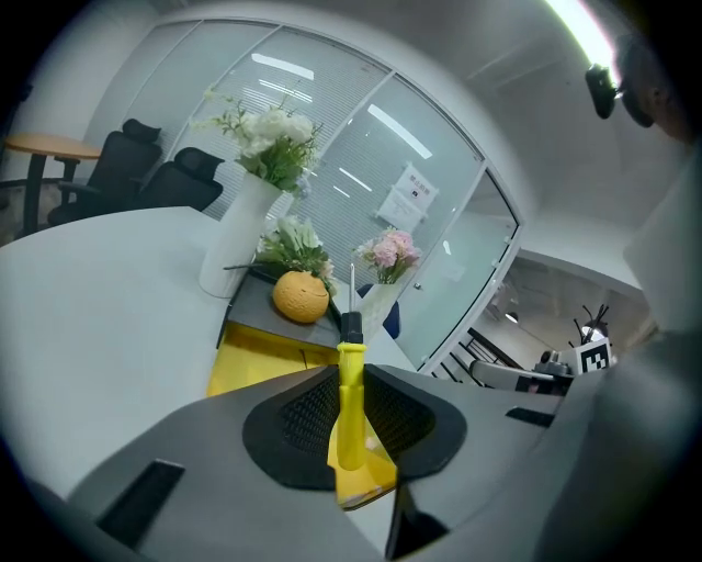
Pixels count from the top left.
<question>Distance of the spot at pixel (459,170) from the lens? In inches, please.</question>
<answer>Estimated at 43 in.</answer>
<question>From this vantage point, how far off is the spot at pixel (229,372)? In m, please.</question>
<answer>Around 0.17 m.</answer>
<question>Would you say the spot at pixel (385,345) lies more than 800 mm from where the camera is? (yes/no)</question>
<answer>No.</answer>
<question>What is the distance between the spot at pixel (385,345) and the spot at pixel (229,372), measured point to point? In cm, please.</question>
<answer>Best guess: 47 cm.</answer>
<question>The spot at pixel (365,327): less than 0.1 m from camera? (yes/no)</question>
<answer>No.</answer>
